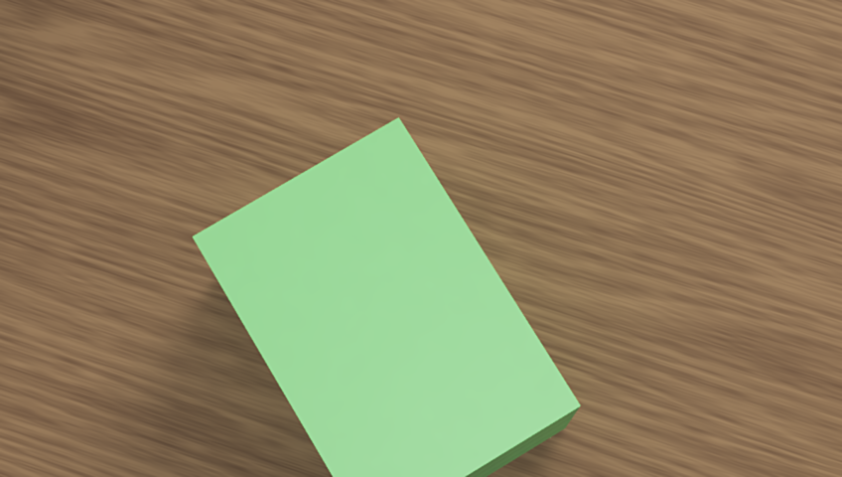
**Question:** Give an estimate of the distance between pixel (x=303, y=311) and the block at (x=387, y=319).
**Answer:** 18 millimeters.

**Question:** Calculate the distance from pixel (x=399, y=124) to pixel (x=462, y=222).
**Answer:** 26 millimeters.

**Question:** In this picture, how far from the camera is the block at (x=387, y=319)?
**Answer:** 331 millimeters.

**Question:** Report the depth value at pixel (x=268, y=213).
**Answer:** 336 millimeters.

